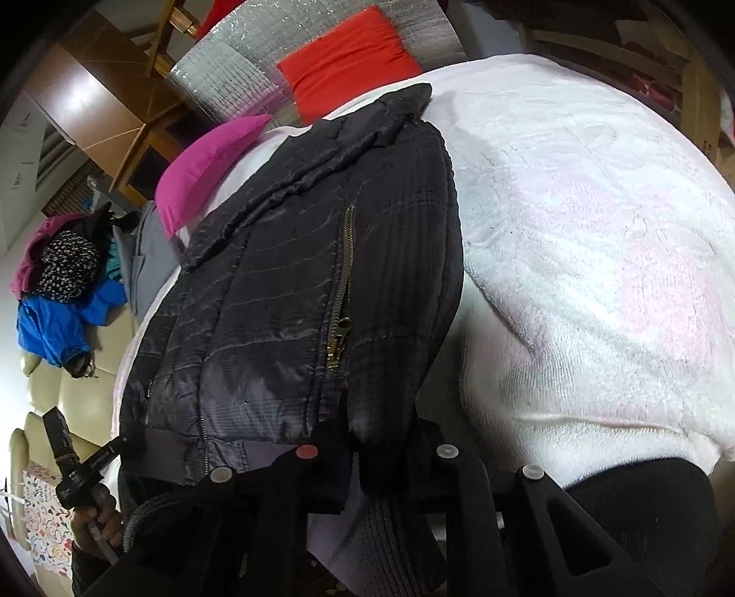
Relative to the camera, the point at (x=304, y=212) sits at a depth of 0.277 meters.
Straight-line distance, the point at (x=304, y=212) to the point at (x=434, y=119): 0.211 meters.
Of the two, the point at (x=443, y=374) and the point at (x=577, y=430), the farther is the point at (x=443, y=374).
The distance of the point at (x=446, y=478) from the point at (x=443, y=374) is about 0.077 meters.
In the comparison between the point at (x=434, y=119) and the point at (x=417, y=479), the closer to the camera is the point at (x=417, y=479).
The scene depth at the point at (x=234, y=314) is 0.234 meters.
Measured from the camera, the point at (x=446, y=478) is 0.070 meters away.
